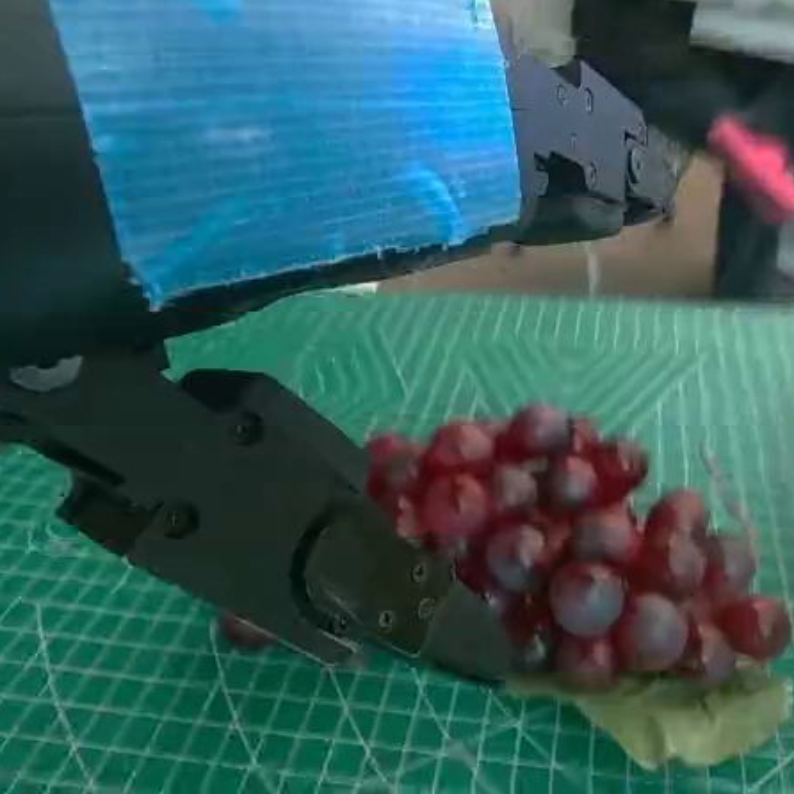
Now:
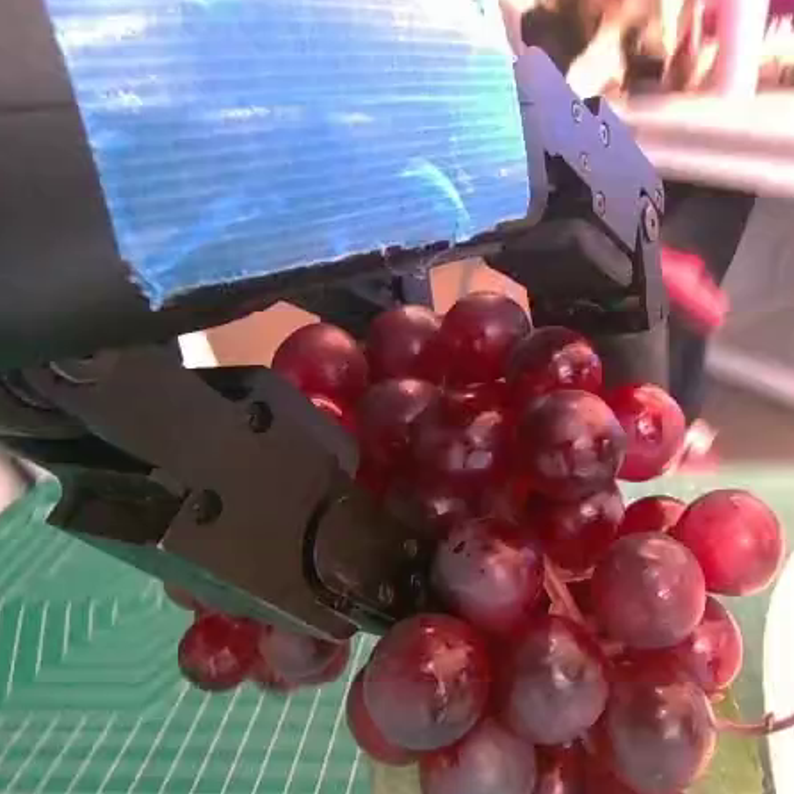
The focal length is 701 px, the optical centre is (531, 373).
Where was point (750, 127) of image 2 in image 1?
out of view
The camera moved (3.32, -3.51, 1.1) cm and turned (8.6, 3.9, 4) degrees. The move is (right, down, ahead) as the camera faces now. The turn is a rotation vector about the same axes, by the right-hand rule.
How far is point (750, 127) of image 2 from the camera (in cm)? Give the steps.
Same point in image 1: out of view, so can't triangulate
Depth by eye ≈ 172.8 cm
